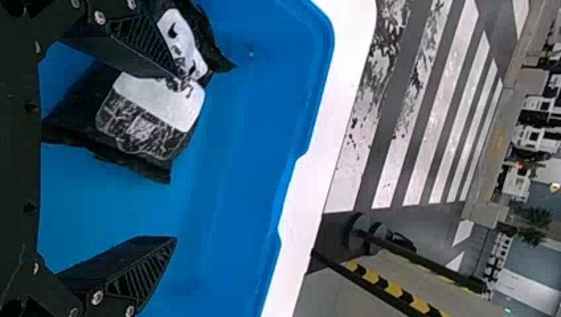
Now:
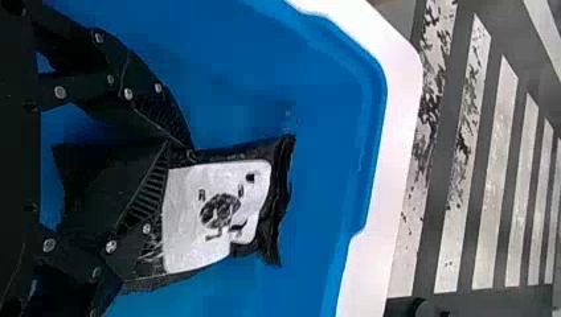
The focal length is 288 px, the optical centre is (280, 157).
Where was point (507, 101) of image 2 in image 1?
[463, 38]
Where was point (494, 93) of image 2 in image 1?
[453, 29]
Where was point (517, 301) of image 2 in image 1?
[436, 214]
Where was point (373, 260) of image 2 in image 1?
[313, 181]
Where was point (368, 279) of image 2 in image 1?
[308, 194]
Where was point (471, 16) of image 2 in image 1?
out of view
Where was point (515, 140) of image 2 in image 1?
[463, 78]
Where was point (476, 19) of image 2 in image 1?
out of view
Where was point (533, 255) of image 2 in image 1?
[456, 179]
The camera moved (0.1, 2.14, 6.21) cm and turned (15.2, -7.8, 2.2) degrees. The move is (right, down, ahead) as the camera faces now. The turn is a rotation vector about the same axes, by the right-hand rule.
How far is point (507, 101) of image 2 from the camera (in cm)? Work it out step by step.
Same point in image 1: (463, 38)
Lens distortion: small
Without the rotation = (463, 38) rotated by (-15.2, 7.8, -2.2) degrees = (503, 106)
Parallax in y = 106 − 101 = 5 px, too small to triangulate
Depth by eye ≈ 274.2 cm
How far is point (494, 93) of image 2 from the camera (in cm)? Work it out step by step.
Same point in image 1: (453, 29)
Lens distortion: small
Without the rotation = (453, 29) rotated by (-15.2, 7.8, -2.2) degrees = (490, 98)
Parallax in y = 98 − 93 = 5 px, too small to triangulate
Depth by eye ≈ 253.4 cm
